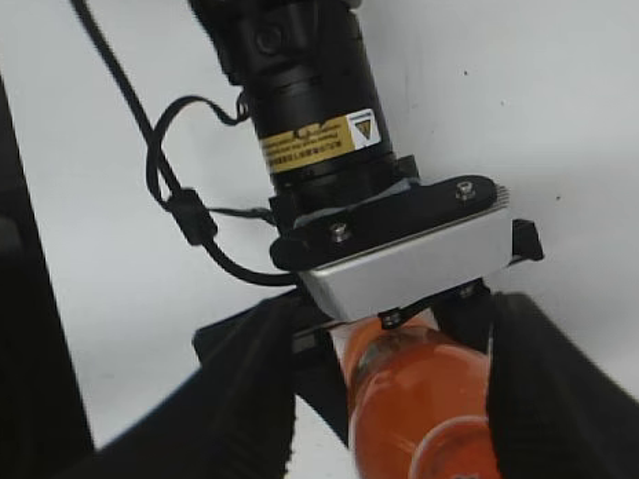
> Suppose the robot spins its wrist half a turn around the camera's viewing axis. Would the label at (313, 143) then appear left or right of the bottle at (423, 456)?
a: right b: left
a
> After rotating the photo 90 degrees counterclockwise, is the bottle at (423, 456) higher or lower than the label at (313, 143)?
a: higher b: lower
a
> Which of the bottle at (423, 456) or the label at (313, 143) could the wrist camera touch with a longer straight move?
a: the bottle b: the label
b
